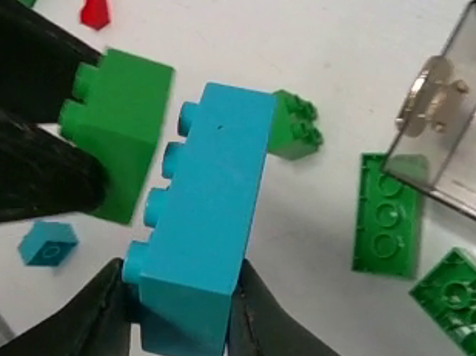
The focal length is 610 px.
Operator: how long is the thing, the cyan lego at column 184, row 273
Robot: The longest visible dimension of the cyan lego at column 184, row 273 is 7.0 centimeters.
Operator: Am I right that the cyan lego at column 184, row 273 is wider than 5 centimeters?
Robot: no
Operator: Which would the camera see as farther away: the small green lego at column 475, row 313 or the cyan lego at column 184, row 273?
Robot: Ranking the small green lego at column 475, row 313 and the cyan lego at column 184, row 273 by depth, the farther comes out as the small green lego.
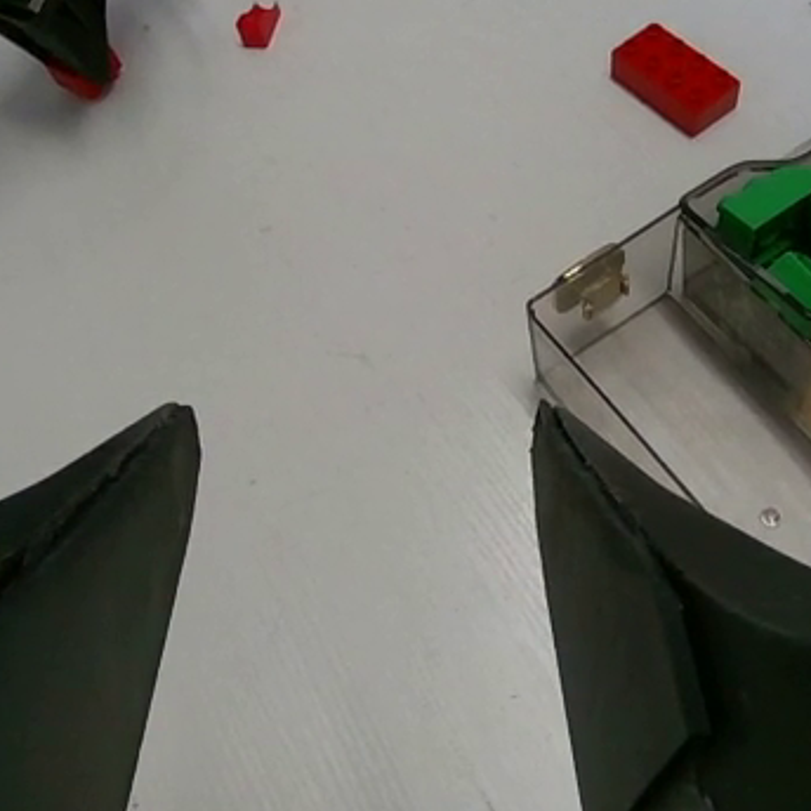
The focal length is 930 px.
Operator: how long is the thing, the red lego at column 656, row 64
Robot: The longest visible dimension of the red lego at column 656, row 64 is 6.6 centimeters.
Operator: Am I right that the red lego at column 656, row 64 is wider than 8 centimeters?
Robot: no
